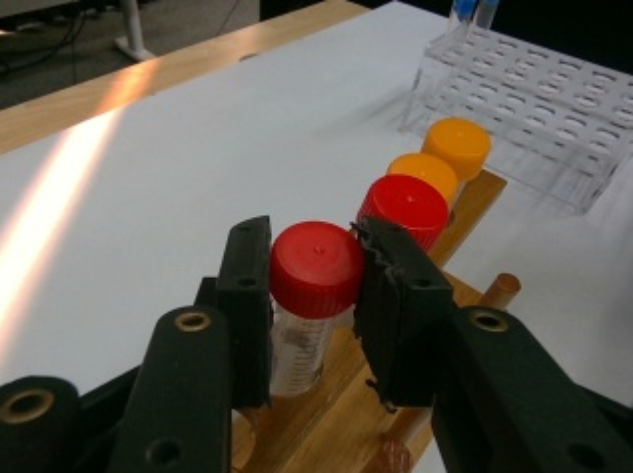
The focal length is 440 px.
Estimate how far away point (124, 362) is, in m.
0.215
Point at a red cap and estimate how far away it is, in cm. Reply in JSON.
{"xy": [316, 254], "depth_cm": 9.0}
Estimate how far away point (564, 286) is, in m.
0.265
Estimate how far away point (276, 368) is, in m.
0.105
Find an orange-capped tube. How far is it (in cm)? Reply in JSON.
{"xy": [418, 164], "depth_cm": 12.9}
